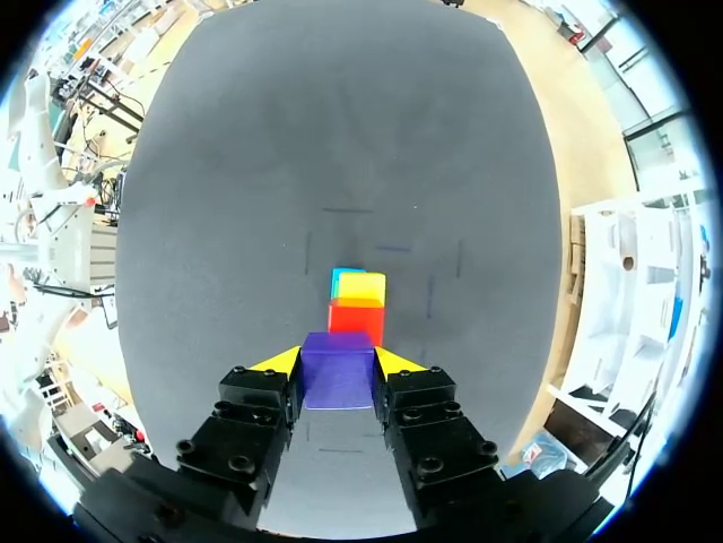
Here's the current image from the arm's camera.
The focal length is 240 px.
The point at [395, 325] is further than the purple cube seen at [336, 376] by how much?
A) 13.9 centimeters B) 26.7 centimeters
A
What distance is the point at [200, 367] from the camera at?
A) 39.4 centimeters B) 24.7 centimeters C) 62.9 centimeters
B
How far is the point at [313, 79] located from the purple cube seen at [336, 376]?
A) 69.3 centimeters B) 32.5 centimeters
B
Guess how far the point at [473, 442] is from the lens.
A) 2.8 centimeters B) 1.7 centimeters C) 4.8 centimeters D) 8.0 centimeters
C
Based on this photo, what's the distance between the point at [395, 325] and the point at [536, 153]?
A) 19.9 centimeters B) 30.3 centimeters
B
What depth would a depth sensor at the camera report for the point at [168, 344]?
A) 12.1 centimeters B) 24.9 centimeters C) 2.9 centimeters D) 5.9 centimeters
B
